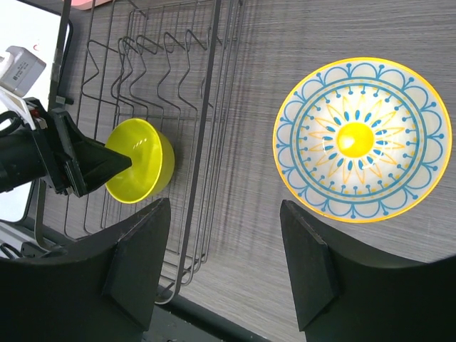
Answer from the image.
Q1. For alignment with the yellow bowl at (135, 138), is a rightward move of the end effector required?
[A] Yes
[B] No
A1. [B] No

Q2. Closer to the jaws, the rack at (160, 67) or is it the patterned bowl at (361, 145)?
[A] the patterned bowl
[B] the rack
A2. [A] the patterned bowl

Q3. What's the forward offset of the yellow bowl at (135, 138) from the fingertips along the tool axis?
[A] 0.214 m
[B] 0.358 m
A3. [A] 0.214 m

